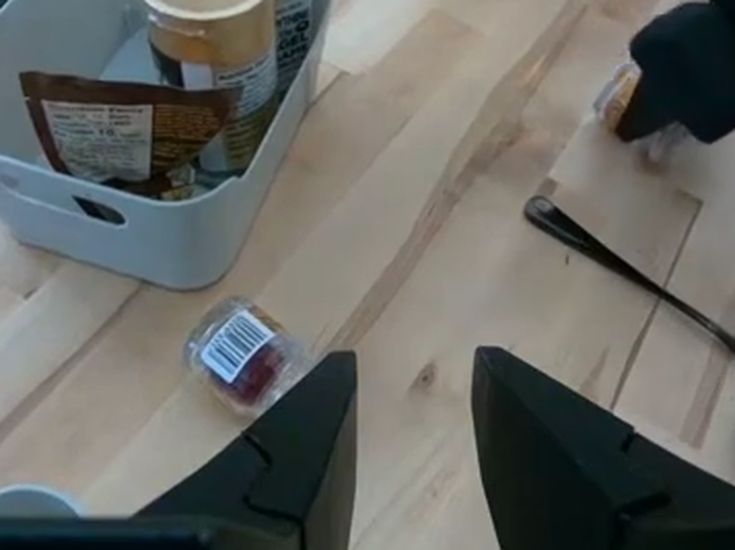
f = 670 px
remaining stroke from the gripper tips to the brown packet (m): 0.175
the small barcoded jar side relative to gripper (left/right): left
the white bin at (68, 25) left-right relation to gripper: left
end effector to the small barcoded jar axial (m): 0.149
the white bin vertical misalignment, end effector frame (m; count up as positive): 0.052
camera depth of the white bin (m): 0.359
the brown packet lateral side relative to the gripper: left
